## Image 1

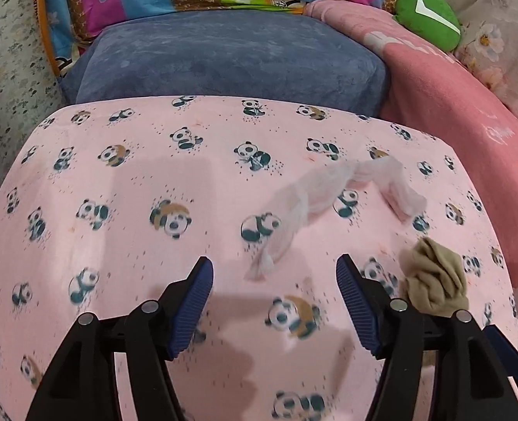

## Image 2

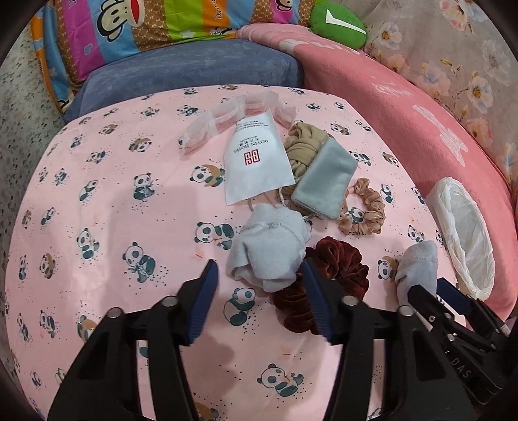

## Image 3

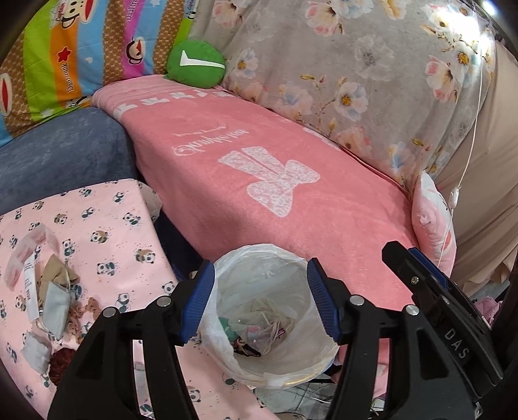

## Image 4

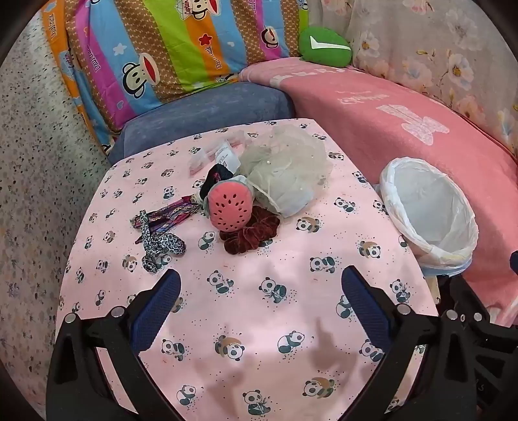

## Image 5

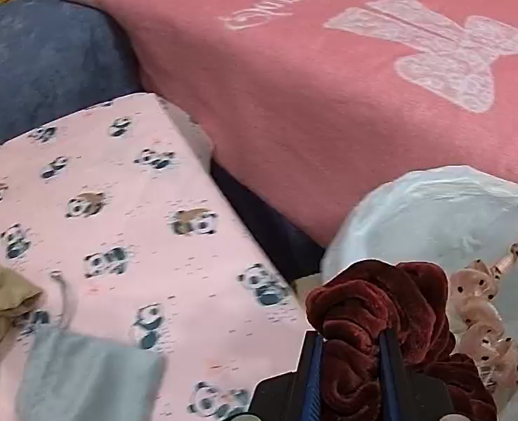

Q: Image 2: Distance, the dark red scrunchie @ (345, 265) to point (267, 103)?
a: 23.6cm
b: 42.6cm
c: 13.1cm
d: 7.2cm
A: a
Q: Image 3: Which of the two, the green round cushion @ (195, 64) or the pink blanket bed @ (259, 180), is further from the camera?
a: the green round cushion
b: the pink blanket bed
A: a
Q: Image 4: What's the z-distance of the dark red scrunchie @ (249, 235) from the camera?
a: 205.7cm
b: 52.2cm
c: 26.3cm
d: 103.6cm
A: c
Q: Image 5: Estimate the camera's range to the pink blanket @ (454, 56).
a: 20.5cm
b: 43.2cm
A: b
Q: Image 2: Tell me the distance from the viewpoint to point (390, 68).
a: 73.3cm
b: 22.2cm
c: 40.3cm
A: a
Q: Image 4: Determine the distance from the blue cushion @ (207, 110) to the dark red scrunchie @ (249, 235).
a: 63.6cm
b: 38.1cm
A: a
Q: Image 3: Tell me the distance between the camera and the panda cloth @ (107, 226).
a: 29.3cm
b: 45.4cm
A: a
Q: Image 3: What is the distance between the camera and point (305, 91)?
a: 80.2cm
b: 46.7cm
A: a
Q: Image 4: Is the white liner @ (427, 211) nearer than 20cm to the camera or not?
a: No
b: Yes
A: a
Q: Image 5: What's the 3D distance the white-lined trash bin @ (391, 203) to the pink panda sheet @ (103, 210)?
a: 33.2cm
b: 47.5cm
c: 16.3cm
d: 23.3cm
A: d
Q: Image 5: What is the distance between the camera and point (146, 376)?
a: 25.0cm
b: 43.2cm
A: a
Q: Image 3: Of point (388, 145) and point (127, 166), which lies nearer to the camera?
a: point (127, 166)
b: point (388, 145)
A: a
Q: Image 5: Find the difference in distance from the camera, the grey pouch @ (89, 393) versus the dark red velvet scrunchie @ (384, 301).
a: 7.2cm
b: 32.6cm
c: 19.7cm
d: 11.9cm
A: d
